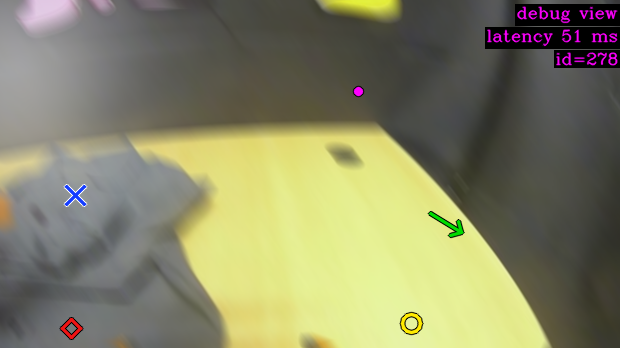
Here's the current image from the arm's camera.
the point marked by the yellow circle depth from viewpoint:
27.9 centimetres
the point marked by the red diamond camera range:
21.0 centimetres
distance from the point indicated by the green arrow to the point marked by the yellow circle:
19.7 centimetres
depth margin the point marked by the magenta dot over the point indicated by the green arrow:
22.1 centimetres
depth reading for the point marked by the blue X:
42.2 centimetres
